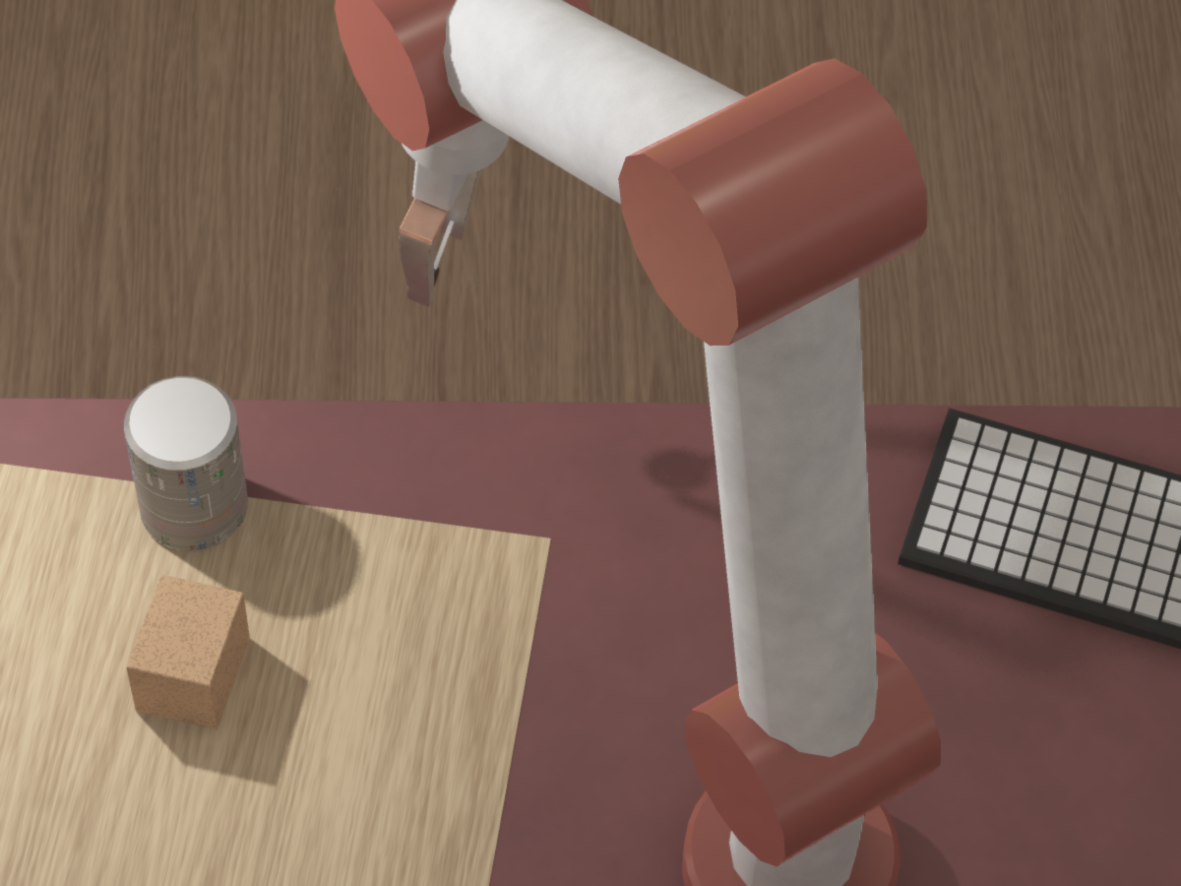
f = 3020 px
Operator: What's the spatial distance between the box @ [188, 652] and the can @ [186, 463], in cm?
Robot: 12 cm
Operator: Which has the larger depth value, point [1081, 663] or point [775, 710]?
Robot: point [1081, 663]
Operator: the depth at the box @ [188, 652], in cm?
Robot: 194 cm
